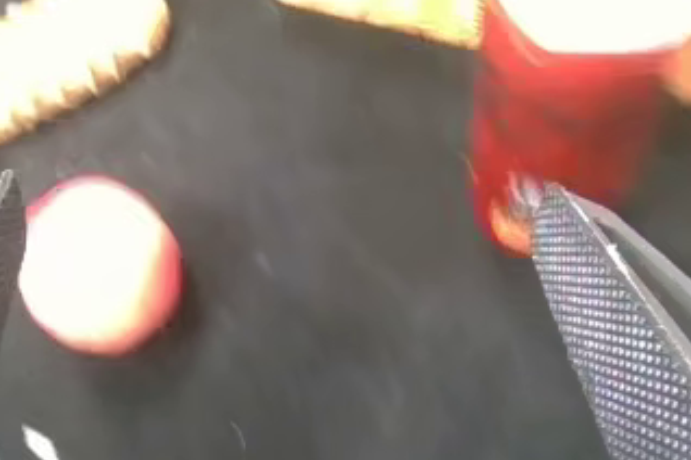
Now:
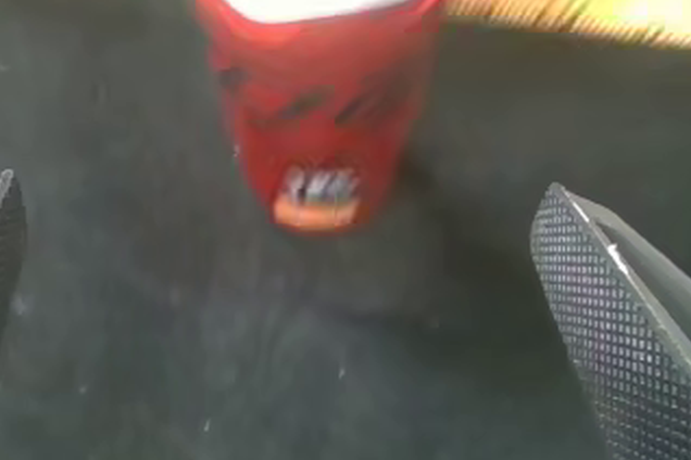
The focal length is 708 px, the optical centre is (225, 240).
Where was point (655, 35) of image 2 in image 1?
out of view
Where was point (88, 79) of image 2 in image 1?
[356, 103]
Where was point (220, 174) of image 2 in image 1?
[449, 195]
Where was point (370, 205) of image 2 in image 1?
hidden
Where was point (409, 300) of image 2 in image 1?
hidden
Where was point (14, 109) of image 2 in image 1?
[293, 116]
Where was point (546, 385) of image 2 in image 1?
out of view
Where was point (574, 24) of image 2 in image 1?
out of view
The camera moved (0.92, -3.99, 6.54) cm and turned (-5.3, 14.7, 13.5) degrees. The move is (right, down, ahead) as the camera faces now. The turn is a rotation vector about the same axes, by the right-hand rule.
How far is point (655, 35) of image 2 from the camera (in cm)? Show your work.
In image 1: out of view, so can't triangulate
Depth by eye ≈ 26.2 cm
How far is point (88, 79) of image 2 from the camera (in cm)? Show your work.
In image 1: (356, 103)
Lens distortion: small
With the camera's turn undone = (356, 103) rotated by (5.3, -14.7, -13.5) degrees = (131, 29)
Shift in y = 29 − 79 = -50 px
Pixels from centre = 29 − 240 = -211 px
Depth = (focal length × move down − pixels from centre × move ahead) / shift = (708 × (-3.99) − (-211) × 6.54) / (-50) = (-2824.92 − (-1379.94)) / (-50) = -1444.98 / (-50) = 28.9 cm
